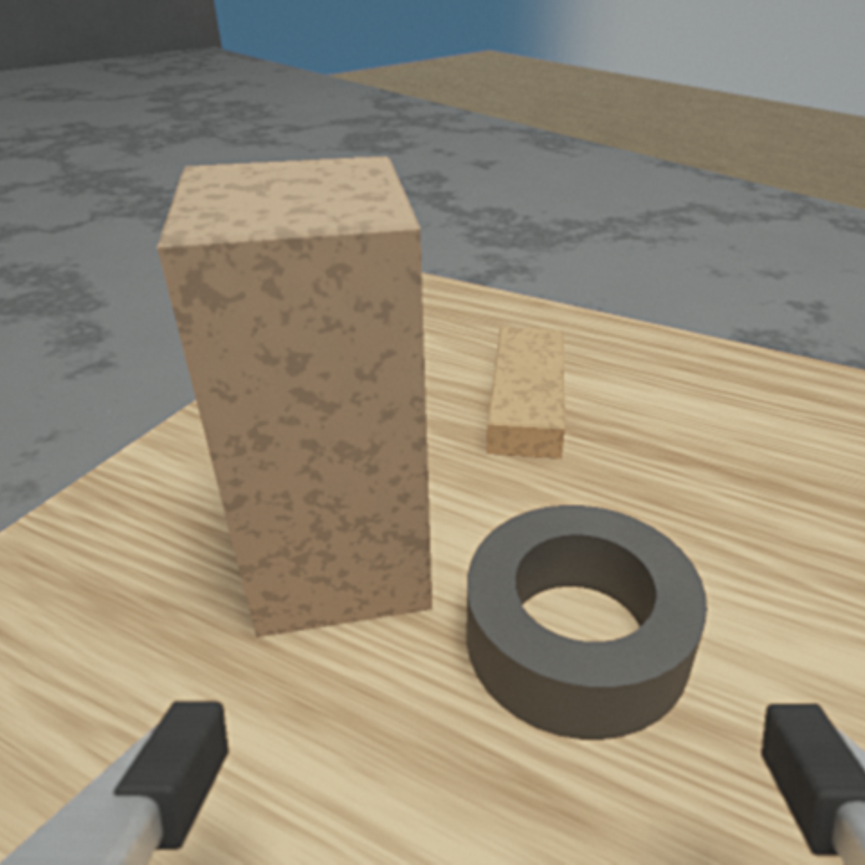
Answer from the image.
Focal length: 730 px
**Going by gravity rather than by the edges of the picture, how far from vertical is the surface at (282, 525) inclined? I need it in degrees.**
0

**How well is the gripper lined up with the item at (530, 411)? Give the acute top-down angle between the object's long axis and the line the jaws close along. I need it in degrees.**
86

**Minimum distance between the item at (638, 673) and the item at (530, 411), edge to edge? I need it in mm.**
43

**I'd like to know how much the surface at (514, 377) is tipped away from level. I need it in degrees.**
0

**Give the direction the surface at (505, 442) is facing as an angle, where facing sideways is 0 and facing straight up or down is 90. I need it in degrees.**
0

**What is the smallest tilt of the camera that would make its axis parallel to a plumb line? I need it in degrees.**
54

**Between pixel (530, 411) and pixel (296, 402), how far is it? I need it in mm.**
106

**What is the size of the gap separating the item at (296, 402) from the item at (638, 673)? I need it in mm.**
9

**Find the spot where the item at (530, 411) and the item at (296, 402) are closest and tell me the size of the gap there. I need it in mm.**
32

